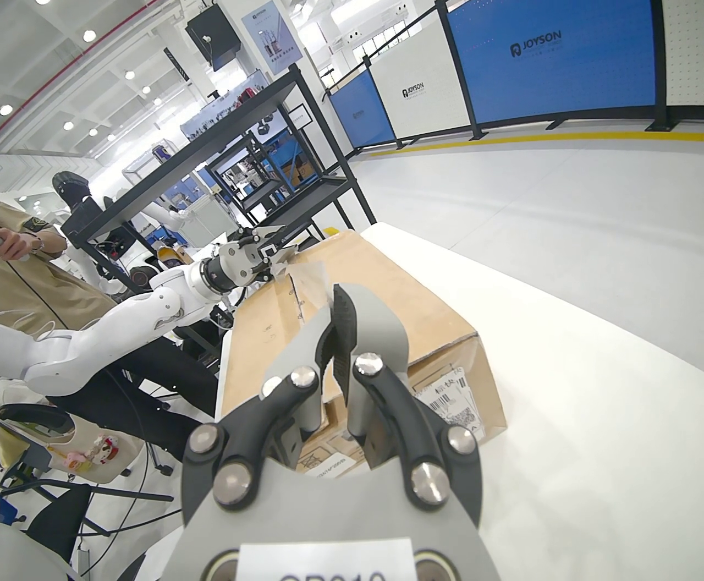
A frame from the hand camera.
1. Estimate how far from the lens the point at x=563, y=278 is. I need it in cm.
approx. 100.8cm
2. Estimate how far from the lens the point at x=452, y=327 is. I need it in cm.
approx. 18.5cm
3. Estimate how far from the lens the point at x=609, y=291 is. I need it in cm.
approx. 88.1cm
